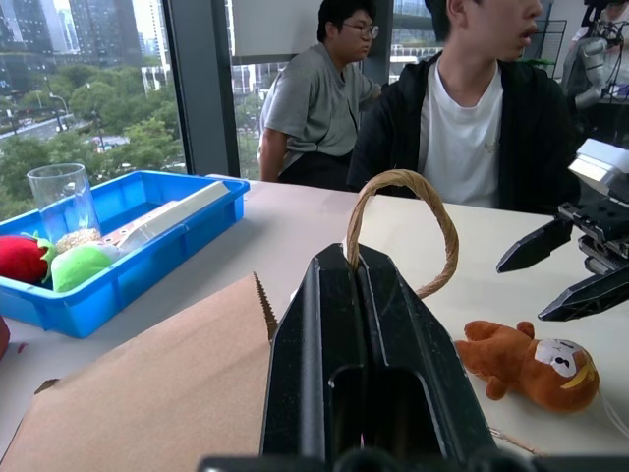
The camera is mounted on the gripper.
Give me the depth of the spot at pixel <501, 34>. 73.2 centimetres.
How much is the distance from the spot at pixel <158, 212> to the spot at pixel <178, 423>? 35.5 centimetres.
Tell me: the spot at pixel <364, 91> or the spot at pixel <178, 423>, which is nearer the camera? The spot at pixel <178, 423>.
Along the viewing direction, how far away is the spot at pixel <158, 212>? 48.7 centimetres.
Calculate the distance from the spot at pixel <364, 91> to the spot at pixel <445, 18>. 75.2 centimetres.
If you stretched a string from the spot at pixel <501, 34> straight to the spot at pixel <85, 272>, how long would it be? 80.3 centimetres.
